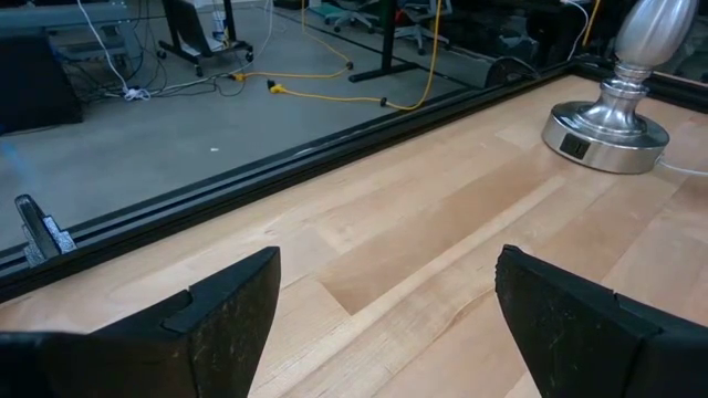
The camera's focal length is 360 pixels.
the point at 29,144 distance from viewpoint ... 183.0cm
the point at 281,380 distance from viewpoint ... 20.9cm
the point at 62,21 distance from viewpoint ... 186.8cm
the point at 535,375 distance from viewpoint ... 8.6cm
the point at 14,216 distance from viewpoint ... 143.2cm
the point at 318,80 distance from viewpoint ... 272.4cm
